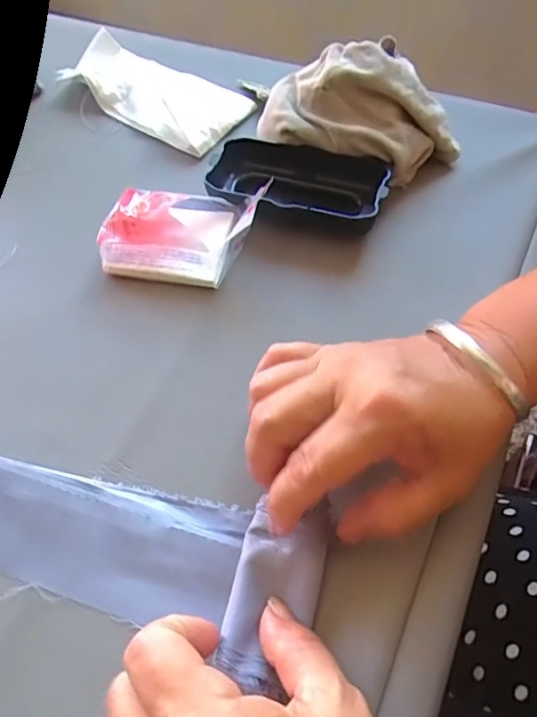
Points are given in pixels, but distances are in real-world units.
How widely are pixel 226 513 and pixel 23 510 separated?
0.097 m

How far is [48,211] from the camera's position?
380 millimetres

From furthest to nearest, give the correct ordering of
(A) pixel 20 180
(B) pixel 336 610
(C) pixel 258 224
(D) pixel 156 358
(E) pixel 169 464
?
(A) pixel 20 180 → (C) pixel 258 224 → (D) pixel 156 358 → (E) pixel 169 464 → (B) pixel 336 610

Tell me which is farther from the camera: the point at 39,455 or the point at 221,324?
the point at 221,324

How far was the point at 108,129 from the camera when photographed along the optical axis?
0.421 meters

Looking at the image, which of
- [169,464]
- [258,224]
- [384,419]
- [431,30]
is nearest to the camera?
[384,419]

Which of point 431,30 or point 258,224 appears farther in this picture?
point 431,30

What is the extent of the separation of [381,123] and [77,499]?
27.9cm

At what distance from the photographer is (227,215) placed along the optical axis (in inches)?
13.59

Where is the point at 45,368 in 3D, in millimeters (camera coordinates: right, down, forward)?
(-128, 6, 316)

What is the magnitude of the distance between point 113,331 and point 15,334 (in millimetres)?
59

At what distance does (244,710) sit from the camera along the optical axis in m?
0.168

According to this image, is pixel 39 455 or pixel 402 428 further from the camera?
pixel 39 455

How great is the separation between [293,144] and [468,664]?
32.5 centimetres

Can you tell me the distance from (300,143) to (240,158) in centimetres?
4.4

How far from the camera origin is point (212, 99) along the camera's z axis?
0.417 metres

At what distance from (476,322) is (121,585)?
0.200 meters

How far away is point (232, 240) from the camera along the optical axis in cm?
33.0

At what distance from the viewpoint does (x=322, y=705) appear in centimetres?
18.2

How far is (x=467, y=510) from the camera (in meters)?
0.248

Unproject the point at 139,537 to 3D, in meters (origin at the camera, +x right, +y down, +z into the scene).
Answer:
(-0.060, 0.083, 0.254)

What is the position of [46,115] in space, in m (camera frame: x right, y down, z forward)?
(-0.175, -0.191, 0.432)

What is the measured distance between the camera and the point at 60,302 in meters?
0.338
